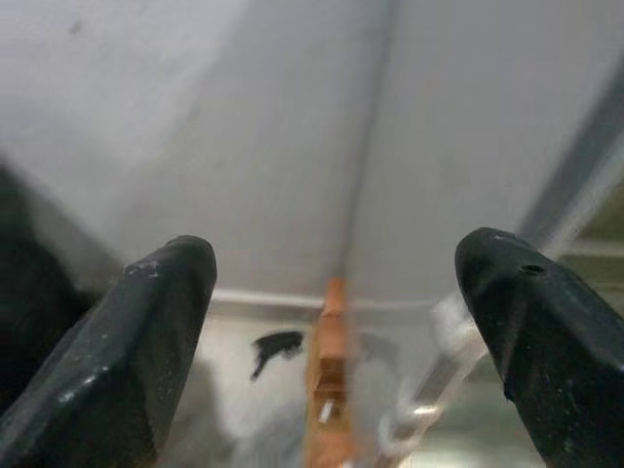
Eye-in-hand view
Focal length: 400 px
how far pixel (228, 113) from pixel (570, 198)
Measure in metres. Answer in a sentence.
The distance is about 0.54 m.
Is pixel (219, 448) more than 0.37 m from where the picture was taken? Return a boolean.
true
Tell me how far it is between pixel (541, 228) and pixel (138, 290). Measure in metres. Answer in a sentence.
It's about 0.19 m.
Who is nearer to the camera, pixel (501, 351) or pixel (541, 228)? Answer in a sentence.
That's pixel (501, 351).
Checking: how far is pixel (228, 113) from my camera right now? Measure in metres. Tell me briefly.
Looks like 0.62 m.
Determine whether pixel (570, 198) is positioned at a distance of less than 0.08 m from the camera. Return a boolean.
false
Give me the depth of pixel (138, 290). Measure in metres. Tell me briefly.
About 0.07 m from the camera.
